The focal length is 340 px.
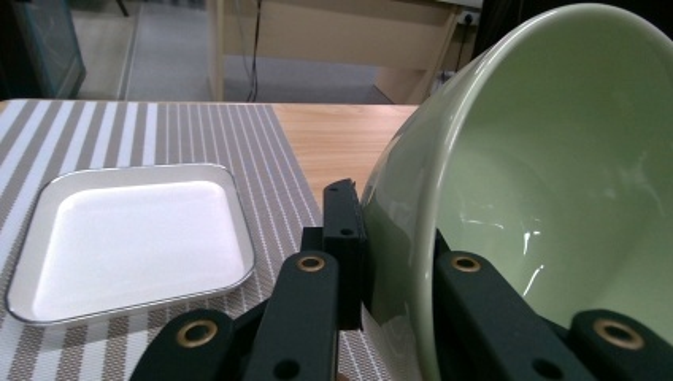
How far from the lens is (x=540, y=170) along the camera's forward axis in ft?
0.404

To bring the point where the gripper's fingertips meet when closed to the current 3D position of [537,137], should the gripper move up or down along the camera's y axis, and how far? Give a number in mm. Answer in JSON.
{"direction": "up", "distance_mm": 25}

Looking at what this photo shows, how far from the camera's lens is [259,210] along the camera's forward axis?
329 millimetres

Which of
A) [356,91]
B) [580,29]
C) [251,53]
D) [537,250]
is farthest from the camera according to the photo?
[356,91]

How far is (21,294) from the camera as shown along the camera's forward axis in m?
0.213

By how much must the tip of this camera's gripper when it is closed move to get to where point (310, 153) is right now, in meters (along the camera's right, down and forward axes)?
(-0.041, -0.052, 0.312)

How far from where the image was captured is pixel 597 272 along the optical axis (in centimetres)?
11.6

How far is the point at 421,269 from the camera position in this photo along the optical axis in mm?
60

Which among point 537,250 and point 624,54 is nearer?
point 624,54

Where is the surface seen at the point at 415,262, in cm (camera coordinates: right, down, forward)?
(1.4, 1.3, 6.1)

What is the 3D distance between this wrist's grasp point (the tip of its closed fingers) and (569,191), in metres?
0.073

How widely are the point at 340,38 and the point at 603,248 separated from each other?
1689 millimetres

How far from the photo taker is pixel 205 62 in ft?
7.455

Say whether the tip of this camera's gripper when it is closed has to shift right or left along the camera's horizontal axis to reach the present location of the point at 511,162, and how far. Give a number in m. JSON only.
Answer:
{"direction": "right", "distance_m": 0.053}

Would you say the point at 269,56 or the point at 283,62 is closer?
the point at 269,56

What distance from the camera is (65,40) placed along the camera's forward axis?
1.464 metres

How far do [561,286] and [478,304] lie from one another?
93 millimetres

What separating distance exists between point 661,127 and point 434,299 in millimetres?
96

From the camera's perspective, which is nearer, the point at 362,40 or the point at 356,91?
the point at 362,40

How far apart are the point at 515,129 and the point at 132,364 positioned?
23.9 cm

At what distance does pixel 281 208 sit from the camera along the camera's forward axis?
0.337 m

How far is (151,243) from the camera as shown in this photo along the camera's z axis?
0.275 m

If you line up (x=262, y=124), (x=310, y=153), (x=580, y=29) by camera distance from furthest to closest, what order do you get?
(x=262, y=124)
(x=310, y=153)
(x=580, y=29)

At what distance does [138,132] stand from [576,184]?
41.5cm

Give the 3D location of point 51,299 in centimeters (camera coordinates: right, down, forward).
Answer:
(-18.6, 7.2, 22.4)

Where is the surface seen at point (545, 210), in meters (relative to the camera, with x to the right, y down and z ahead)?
(0.078, 0.008, 0.126)

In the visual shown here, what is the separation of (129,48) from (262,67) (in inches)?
33.57
